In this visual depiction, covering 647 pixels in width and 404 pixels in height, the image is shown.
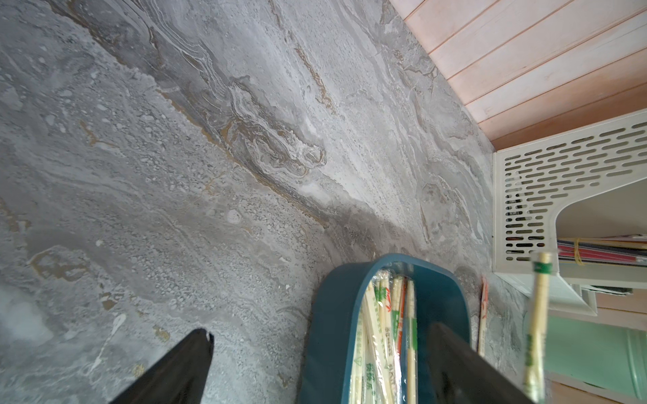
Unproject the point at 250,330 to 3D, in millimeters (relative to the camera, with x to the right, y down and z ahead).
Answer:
(-50, 86, 168)

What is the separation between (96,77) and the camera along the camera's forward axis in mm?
137

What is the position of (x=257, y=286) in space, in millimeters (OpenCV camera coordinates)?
(-47, 57, 175)

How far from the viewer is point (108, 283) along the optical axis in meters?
0.128

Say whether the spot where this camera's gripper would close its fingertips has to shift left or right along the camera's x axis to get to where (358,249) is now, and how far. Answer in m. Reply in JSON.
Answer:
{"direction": "right", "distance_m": 0.043}

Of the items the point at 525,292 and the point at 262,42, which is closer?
the point at 262,42

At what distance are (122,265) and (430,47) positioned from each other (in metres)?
0.523

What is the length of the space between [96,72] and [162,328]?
152mm

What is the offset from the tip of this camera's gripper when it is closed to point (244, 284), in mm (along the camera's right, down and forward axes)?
(-55, 4, 75)

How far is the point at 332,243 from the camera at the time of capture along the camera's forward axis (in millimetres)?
221

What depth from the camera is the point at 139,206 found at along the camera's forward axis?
0.462 ft

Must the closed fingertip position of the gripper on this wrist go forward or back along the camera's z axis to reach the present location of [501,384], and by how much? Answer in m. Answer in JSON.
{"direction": "back", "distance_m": 0.036}

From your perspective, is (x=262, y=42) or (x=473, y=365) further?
(x=262, y=42)

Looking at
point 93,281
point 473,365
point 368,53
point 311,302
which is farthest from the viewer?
point 368,53

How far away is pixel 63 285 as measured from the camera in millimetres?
119

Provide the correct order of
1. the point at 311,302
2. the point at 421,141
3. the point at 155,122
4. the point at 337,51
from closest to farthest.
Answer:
the point at 155,122, the point at 311,302, the point at 337,51, the point at 421,141

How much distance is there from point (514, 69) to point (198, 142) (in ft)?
1.769

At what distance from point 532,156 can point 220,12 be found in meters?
0.561

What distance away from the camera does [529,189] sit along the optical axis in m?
0.425

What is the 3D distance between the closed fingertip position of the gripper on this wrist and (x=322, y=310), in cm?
8.9

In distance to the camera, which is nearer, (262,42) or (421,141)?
(262,42)

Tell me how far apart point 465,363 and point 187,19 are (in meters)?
0.251

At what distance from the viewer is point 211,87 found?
175mm

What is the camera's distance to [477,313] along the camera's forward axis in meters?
0.368

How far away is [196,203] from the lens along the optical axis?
0.523 feet

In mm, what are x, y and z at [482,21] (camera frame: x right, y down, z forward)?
(266, -279, 364)

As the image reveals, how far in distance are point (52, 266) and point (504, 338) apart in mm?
600
